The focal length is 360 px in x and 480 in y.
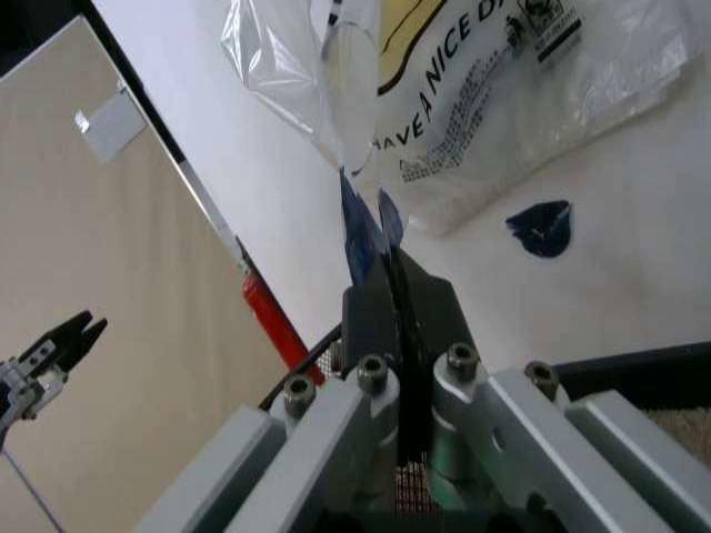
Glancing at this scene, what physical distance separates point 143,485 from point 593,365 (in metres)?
2.127

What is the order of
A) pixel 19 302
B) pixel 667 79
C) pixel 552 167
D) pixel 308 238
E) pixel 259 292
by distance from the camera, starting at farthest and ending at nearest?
pixel 19 302
pixel 259 292
pixel 308 238
pixel 552 167
pixel 667 79

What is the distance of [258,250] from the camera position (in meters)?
0.955

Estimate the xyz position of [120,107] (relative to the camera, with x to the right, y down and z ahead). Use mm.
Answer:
(-1213, -631, 1860)

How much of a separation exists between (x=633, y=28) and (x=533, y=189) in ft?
0.430

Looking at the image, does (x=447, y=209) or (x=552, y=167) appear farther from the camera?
(x=447, y=209)

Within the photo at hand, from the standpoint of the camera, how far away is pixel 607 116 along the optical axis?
10.83 inches

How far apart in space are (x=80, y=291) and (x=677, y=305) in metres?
2.198

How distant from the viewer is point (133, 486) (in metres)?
1.828

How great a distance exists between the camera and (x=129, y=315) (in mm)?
1853

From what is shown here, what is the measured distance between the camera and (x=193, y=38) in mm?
691

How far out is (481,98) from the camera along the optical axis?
337mm

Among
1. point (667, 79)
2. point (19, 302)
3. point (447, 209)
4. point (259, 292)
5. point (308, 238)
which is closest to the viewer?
point (667, 79)

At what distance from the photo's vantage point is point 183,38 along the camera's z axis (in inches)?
28.17

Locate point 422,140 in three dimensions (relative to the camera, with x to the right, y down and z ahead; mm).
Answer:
(77, -106, 396)

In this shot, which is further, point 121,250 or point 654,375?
point 121,250

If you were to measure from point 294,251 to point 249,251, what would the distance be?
0.261 m

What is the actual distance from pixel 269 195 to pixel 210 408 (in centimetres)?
153.3

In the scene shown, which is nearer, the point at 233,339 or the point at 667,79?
the point at 667,79

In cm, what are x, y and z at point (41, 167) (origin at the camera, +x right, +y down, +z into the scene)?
(-150.8, -36.8, 172.2)

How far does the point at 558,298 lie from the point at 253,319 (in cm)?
187.6

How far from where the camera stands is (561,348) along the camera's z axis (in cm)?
41.8

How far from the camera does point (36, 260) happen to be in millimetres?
1704
